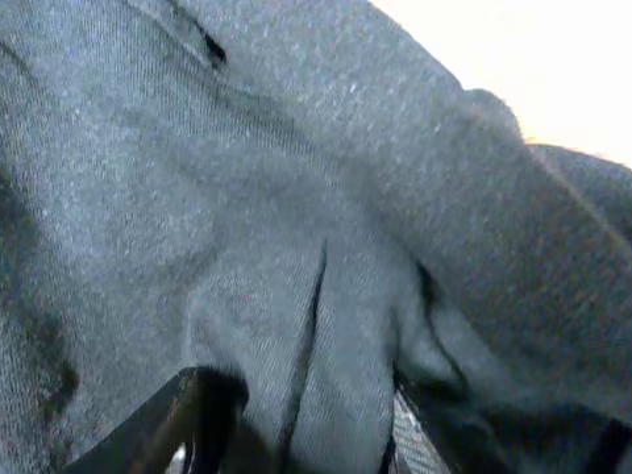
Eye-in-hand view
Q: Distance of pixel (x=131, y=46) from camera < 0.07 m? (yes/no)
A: no
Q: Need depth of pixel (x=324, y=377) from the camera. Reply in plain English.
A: I'd estimate 0.102 m.
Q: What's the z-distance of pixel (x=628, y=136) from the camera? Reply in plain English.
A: Close to 0.128 m.
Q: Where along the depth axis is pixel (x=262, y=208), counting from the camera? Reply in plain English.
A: Maybe 0.110 m.
